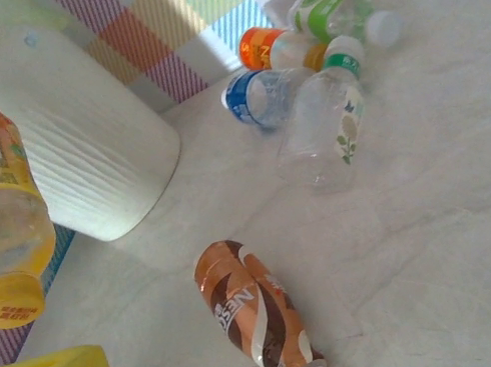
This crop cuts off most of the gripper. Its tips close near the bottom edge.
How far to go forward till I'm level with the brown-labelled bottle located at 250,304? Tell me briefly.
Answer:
Around 160 mm to go.
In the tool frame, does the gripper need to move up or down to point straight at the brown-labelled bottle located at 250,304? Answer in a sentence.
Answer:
Go down.
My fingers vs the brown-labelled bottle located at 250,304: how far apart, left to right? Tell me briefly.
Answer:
37 mm left, more or less.
